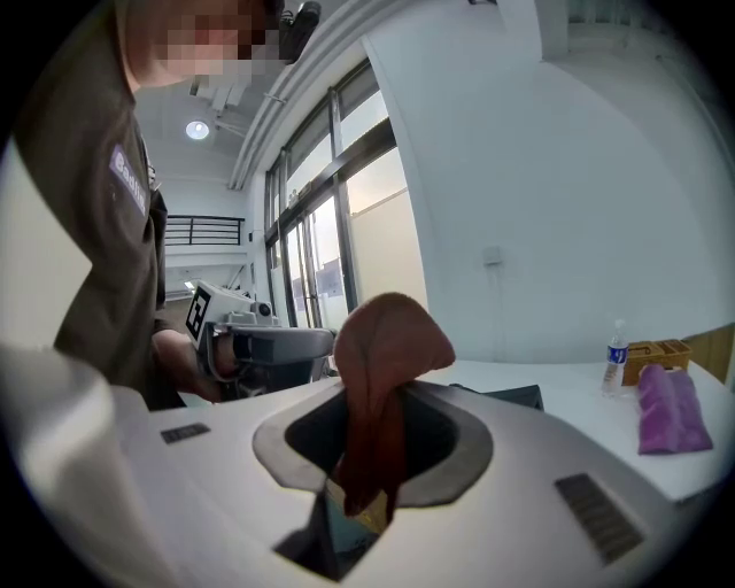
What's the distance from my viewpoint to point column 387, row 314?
0.3 ft

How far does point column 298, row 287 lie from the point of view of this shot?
8.8 ft

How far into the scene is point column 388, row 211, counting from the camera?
4.8 ft

